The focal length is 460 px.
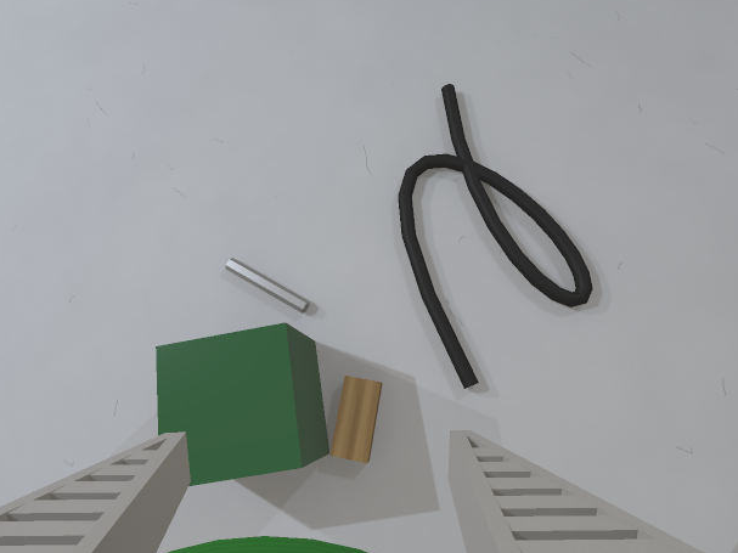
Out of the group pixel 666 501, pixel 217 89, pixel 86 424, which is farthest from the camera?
pixel 217 89

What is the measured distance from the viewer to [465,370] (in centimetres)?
19.8

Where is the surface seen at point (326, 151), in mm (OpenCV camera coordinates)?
(-22, -66, 242)

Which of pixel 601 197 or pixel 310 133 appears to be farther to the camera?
pixel 310 133

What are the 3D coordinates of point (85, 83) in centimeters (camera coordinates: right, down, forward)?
(-16.9, -11.6, 27.3)

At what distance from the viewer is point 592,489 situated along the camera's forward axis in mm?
187

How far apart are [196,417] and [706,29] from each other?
304 millimetres

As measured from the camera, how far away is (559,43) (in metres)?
0.24

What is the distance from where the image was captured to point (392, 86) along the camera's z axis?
249mm

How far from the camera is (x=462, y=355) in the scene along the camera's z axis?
20.0 centimetres

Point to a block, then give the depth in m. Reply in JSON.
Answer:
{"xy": [243, 401], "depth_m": 0.161}

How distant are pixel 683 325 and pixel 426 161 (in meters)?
0.14

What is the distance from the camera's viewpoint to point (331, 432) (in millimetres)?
203

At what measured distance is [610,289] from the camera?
208 millimetres

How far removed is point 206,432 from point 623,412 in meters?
0.17

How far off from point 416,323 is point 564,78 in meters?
0.15

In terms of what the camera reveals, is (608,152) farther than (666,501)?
Yes

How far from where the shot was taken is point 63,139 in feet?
0.86
